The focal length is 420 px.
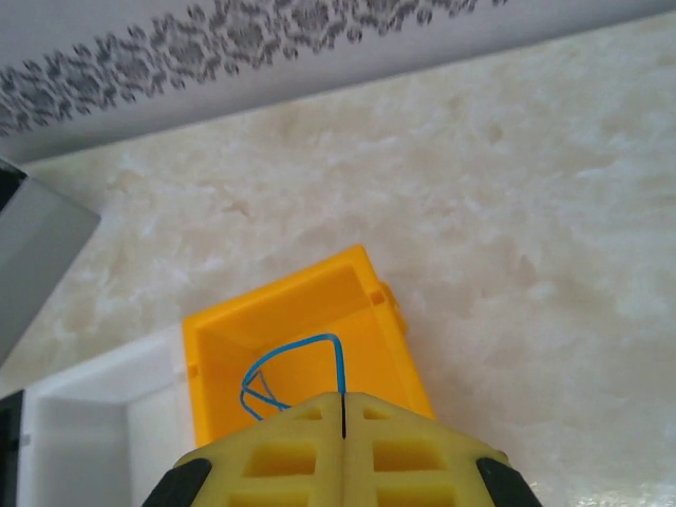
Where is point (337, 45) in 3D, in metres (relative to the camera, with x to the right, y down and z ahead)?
(-0.001, -0.186, 0.363)

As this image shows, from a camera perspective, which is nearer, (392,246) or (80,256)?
(392,246)

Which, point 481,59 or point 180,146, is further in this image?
point 180,146

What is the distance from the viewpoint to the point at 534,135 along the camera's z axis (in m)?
0.314

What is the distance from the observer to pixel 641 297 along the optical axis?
0.252 meters

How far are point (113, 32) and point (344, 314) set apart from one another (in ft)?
1.023

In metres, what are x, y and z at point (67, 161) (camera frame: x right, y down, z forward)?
(-0.318, -0.114, 0.483)

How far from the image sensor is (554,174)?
297mm

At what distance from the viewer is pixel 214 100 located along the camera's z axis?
1.385 ft

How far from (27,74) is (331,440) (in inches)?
19.14

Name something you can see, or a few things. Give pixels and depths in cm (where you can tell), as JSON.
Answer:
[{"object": "yellow bin", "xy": [277, 285], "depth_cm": 24.2}, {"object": "single blue strand", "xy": [340, 361]}]

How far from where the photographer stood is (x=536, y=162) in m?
0.305

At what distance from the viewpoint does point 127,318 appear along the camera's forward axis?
1.203 ft

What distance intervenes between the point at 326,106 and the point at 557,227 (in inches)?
8.98

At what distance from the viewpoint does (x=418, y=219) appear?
12.47 inches

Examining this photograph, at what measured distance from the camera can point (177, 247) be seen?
0.379 meters

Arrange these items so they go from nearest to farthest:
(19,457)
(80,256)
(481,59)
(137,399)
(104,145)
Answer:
(19,457) < (137,399) < (481,59) < (80,256) < (104,145)

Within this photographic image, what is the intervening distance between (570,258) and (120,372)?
0.305 m
